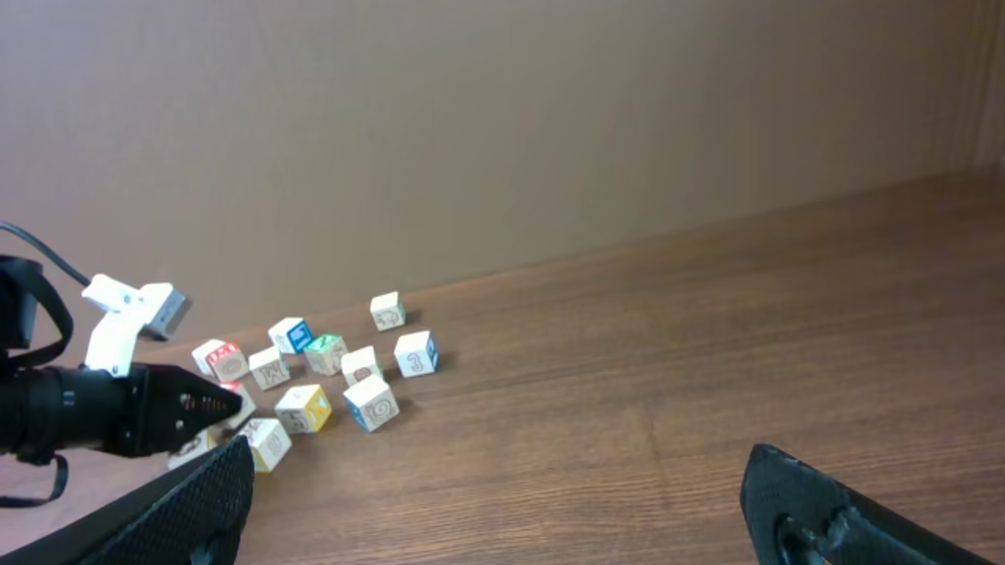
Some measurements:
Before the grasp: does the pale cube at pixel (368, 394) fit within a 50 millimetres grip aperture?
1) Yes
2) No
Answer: 1)
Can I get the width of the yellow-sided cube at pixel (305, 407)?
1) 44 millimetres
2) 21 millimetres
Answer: 1)
